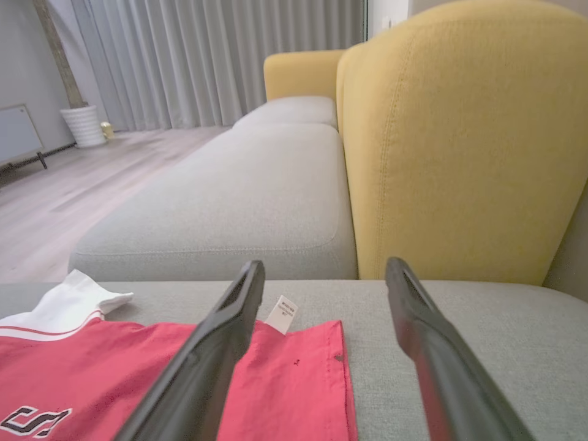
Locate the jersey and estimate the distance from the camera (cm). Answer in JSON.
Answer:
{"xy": [113, 380], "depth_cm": 24.7}

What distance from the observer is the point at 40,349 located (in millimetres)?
300

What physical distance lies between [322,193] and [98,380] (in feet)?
1.778

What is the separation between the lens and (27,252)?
1329 millimetres

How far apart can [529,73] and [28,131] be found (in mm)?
3082

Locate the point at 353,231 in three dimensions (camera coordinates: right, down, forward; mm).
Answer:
(123, 24, 620)

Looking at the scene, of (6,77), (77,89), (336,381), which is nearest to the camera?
(336,381)

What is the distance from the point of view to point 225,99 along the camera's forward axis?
3.552 meters

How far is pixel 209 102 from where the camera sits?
3.592m

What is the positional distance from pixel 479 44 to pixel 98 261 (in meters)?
0.674

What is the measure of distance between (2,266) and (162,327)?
55.23 inches

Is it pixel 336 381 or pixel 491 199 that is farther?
pixel 491 199

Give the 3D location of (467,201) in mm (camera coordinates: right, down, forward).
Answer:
(234, -26, 391)

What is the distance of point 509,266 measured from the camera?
432mm

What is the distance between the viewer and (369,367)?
251 mm

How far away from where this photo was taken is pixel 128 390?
0.794 ft

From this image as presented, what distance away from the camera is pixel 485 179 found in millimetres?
374

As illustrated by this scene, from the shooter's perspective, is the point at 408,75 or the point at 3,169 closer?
the point at 408,75
